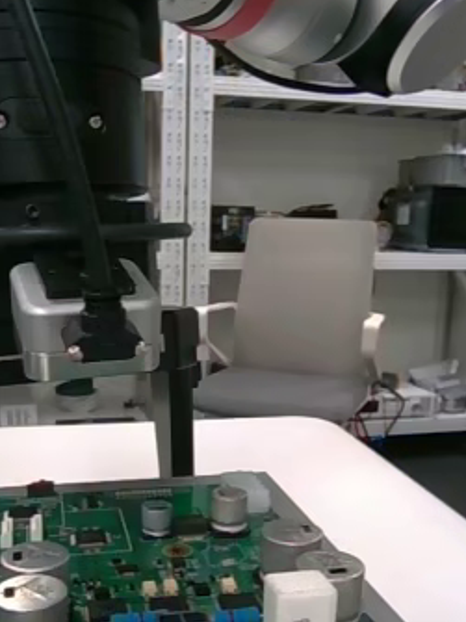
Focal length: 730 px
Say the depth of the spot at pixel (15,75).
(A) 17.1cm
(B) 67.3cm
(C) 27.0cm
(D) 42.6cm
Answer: C
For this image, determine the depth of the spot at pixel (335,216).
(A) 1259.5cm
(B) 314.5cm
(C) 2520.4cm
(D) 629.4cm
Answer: B
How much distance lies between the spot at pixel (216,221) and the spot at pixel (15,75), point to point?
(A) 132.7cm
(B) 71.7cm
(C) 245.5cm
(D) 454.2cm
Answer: C
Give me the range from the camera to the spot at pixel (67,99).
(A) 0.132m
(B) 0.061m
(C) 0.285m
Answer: C
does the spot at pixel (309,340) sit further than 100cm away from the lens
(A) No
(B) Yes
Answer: B
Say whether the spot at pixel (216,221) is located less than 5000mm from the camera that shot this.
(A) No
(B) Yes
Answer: B
